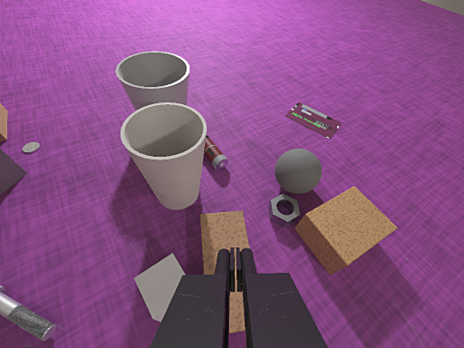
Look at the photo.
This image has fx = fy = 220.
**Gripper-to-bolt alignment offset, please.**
left 17.2 centimeters, down 7.0 centimeters

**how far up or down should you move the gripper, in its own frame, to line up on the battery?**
up 6.9 centimeters

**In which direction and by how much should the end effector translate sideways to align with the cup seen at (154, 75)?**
left 11.4 centimeters

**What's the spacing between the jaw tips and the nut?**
about 15.5 centimeters

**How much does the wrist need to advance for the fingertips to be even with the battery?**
about 16.5 centimeters

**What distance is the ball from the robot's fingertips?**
about 14.9 centimeters

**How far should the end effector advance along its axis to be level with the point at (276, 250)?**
about 11.1 centimeters

